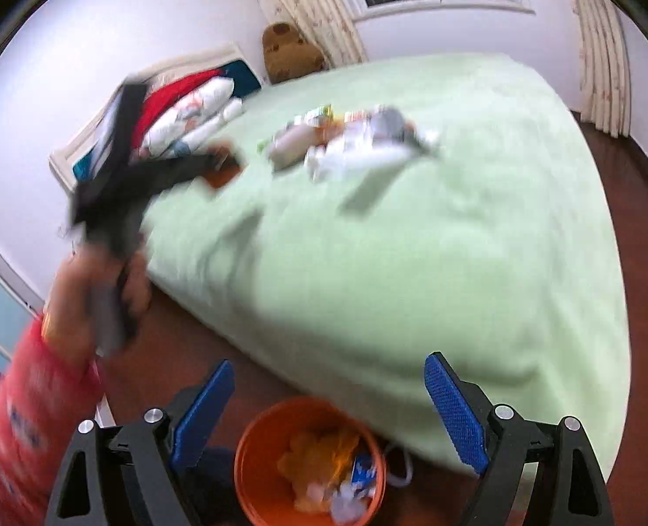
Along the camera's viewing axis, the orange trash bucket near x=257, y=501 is 291mm out.
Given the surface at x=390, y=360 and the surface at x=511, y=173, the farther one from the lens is the surface at x=511, y=173.
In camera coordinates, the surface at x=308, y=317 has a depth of 188mm.
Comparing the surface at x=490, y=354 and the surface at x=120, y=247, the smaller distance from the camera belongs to the surface at x=490, y=354.
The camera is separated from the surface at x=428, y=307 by 151mm.
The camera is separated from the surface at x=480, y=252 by 161mm.
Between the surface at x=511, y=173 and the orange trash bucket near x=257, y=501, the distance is 556mm.
